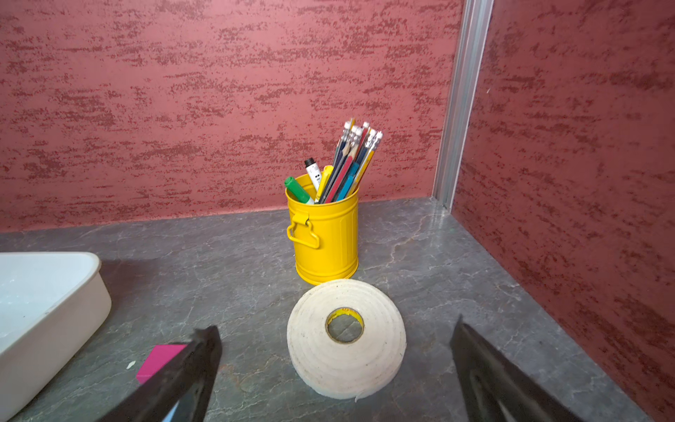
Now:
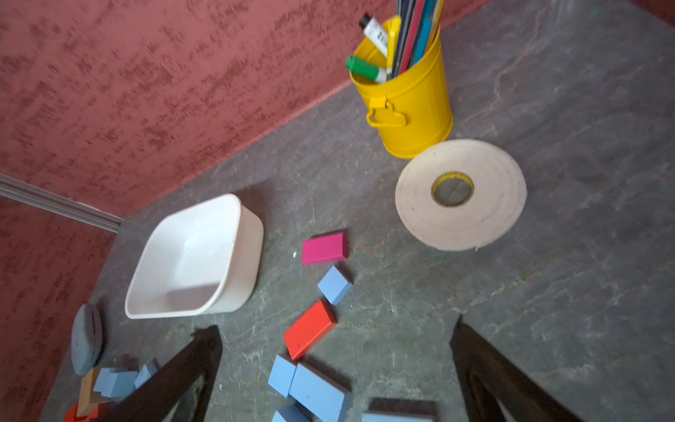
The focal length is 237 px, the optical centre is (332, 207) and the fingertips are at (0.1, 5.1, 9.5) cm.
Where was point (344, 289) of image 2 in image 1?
out of view
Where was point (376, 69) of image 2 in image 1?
[307, 197]
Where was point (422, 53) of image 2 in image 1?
[343, 196]
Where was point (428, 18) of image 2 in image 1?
[352, 176]
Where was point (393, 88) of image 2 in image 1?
[316, 211]
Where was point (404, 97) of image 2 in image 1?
[322, 223]
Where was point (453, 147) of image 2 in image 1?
[354, 286]
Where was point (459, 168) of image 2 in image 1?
[354, 306]
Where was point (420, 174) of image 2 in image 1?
[320, 301]
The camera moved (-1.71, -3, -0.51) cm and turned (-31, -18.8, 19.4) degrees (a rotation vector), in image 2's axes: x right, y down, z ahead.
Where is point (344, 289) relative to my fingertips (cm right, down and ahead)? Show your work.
Match in image 1: out of view, so can't triangulate
Depth ≈ 27.0 cm
Right of the camera ≈ 1.3 cm
Down from the camera ≈ 8.8 cm
From the fingertips = (right, down, depth) - fingertips = (1.3, 8.8, 27.0) - (0.1, 5.1, 9.5) = (1.2, 3.7, 17.5) cm
If I closed now, would that point be between the fingertips? no
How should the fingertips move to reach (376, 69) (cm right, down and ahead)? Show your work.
Match in image 1: (307, 197)
Lens distortion: small, but non-square pixels can throw off triangulation
Depth ≈ 26.0 cm
Right of the camera ≈ 4.8 cm
Down from the camera ≈ -14.0 cm
From the fingertips = (right, down, depth) - fingertips = (4.8, -14.0, 26.0) - (0.1, 5.1, 9.5) = (4.7, -19.1, 16.5) cm
If I closed now, would that point be between the fingertips? no
